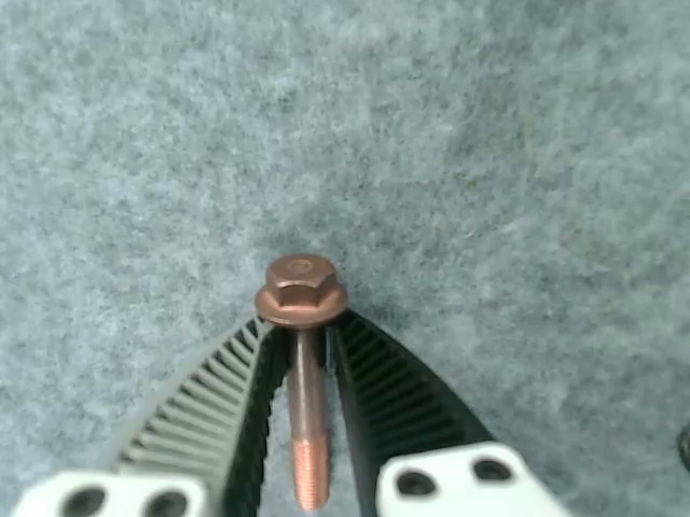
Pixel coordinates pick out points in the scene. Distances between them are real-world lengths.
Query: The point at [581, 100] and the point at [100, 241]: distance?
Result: As the crow flies, the point at [581, 100] to the point at [100, 241] is 12.1 cm.
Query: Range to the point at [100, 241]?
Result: The camera is separated from the point at [100, 241] by 12.4 cm.
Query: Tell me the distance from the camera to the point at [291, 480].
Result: The picture puts the point at [291, 480] at a depth of 13.9 cm.
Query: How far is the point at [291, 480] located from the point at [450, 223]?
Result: Measured point to point, the point at [291, 480] and the point at [450, 223] are 8.5 cm apart.
